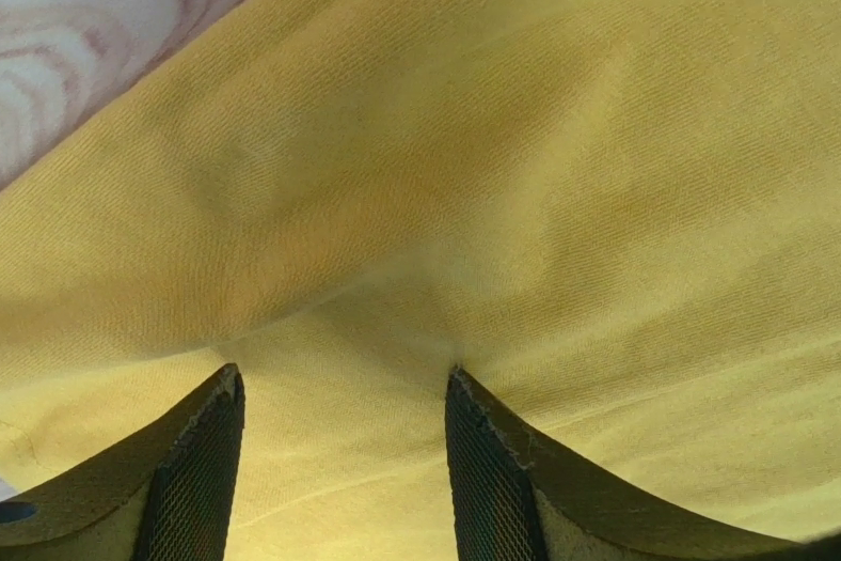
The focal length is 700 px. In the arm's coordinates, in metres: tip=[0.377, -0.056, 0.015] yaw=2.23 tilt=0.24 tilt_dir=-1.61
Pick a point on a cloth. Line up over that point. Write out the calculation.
Cloth: pixel (585, 151)
Going straight down, the gripper lands at: (342, 383)
Gap right in the picture ≈ 0.037 m
Gap up in the picture ≈ 0.060 m
Picture right, in the arm's axes = (cos(yaw), sin(yaw)) = (cos(2.23), sin(2.23)) = (-0.612, 0.790)
Picture up, in the arm's axes = (-sin(yaw), cos(yaw)) = (-0.790, -0.612)
Move = gap right * picture right + gap up * picture up = 0.037 * (-0.612, 0.790) + 0.060 * (-0.790, -0.612) = (-0.070, -0.007) m
New position = tip + move = (0.377, -0.056) + (-0.070, -0.007) = (0.307, -0.063) m
Length of the move = sqrt((-0.070)^2 + (-0.007)^2) = 0.070 m
Lined up before moving (within 0.02 m)? 0.070 >= 0.02, so no
